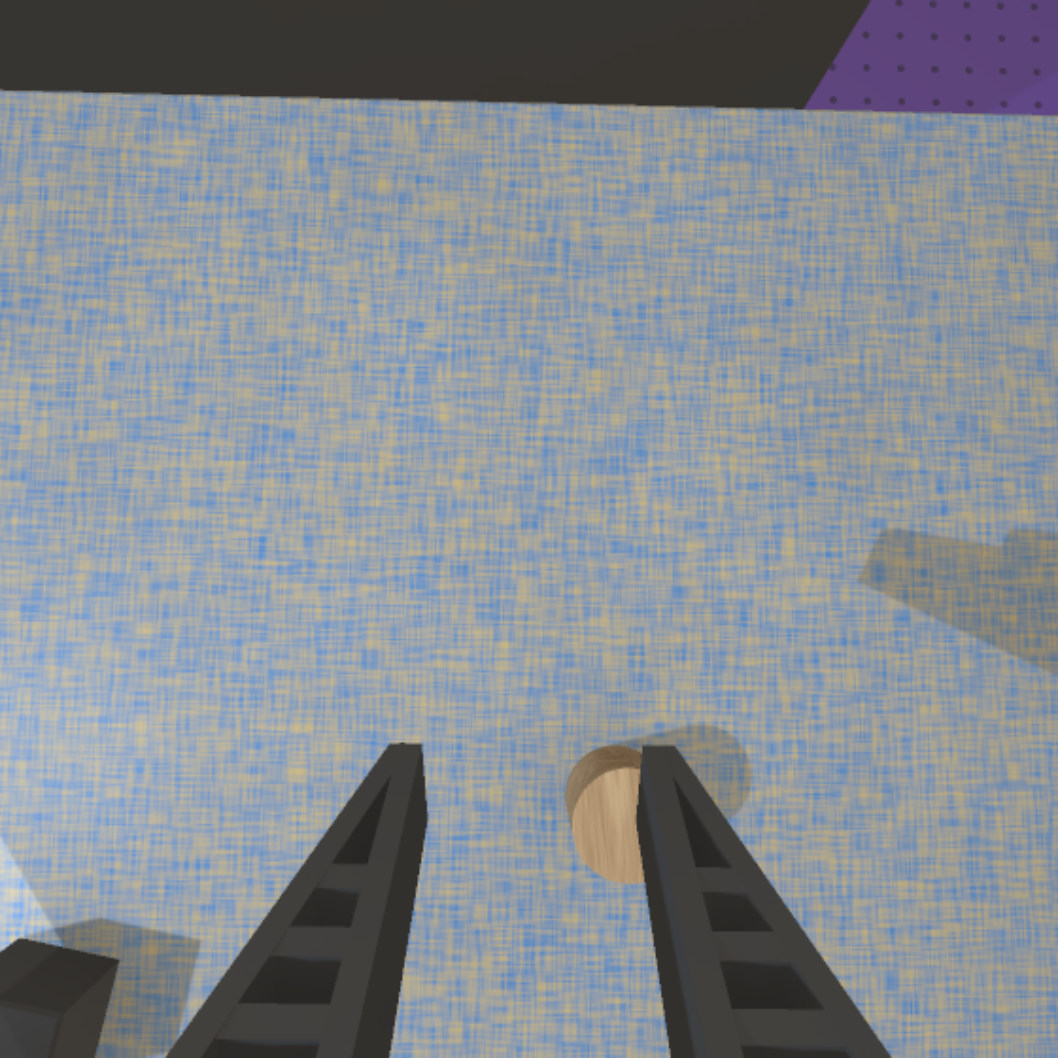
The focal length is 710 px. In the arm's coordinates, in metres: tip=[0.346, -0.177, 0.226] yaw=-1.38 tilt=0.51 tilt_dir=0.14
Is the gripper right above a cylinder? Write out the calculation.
Cylinder: at (607, 813)
Spot straight below the gripper: (521, 671)
Error right in the picture ≈ 0.026 m
Error up in the picture ≈ -0.037 m
Picture right, in the arm's axes = (cos(yaw), sin(yaw)) = (cos(-1.38), sin(-1.38)) = (0.190, -0.982)
Picture up, in the arm's axes = (-sin(yaw), cos(yaw)) = (0.982, 0.190)
Move = error right × picture right + error up × picture up = 0.026 × (0.190, -0.982) + (-0.037) × (0.982, 0.190) = (-0.031, -0.033) m
Target = tip + move = (0.346, -0.177) + (-0.031, -0.033) = (0.315, -0.210) m
Length of the move = √((-0.031)² + (-0.033)²) = 0.045 m
Lined up (within 0.02 m)? 0.045 ≥ 0.02, so no
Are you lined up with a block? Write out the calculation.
Block: at (51, 1000)
Spot straight below the gripper: (521, 671)
Error right in the picture ≈ -0.132 m
Error up in the picture ≈ -0.090 m
Picture right, in the arm's axes = (cos(yaw), sin(yaw)) = (cos(-1.38), sin(-1.38)) = (0.190, -0.982)
Picture up, in the arm's axes = (-sin(yaw), cos(yaw)) = (0.982, 0.190)
Move = error right × picture right + error up × picture up = -0.132 × (0.190, -0.982) + (-0.090) × (0.982, 0.190) = (-0.113, 0.113) m
Target = tip + move = (0.346, -0.177) + (-0.113, 0.113) = (0.233, -0.064) m
Length of the move = √((-0.113)² + 0.113²) = 0.160 m
Lined up (within 0.02 m)? 0.160 ≥ 0.02, so no
